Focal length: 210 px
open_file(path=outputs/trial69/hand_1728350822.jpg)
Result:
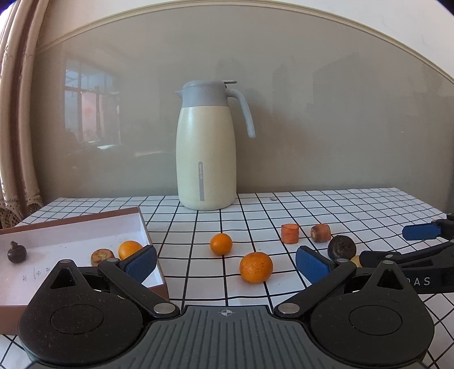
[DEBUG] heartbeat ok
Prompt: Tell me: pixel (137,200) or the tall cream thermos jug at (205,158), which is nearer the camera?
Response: Pretty sure it's the tall cream thermos jug at (205,158).

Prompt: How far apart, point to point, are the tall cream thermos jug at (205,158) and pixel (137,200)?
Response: Estimated: 23.3 cm.

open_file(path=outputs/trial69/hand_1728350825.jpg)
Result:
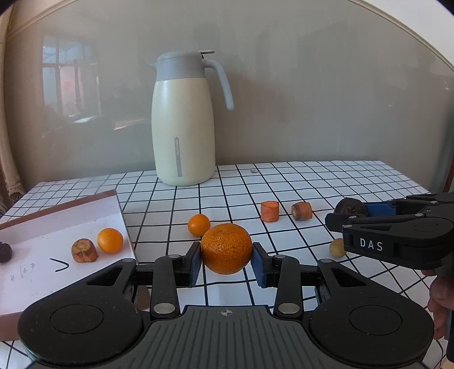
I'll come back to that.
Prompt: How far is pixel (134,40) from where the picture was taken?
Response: The camera is 38.4 cm from pixel (134,40).

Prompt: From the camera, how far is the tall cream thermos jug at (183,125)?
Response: Around 37.6 cm.

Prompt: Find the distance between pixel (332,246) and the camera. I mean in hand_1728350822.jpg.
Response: Close to 26.3 cm.

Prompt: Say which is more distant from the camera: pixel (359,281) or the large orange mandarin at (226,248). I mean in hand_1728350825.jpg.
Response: Probably the large orange mandarin at (226,248).

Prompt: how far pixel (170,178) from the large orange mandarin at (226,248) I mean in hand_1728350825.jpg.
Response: Approximately 32.1 cm.

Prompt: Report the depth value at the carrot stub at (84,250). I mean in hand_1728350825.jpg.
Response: The carrot stub at (84,250) sits about 22.4 cm away.

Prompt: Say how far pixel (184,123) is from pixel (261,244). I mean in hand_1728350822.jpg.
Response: That's roughly 27.7 cm.

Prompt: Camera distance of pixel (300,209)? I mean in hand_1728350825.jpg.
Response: About 31.3 cm.

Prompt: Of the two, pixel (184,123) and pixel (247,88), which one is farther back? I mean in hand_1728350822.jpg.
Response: Looks like pixel (247,88).

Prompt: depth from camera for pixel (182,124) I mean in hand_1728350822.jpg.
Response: 41.3 cm.

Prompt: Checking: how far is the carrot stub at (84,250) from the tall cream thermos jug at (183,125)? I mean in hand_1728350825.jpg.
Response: It's about 27.4 cm.

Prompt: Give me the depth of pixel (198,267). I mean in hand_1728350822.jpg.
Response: Its depth is about 27.2 cm.

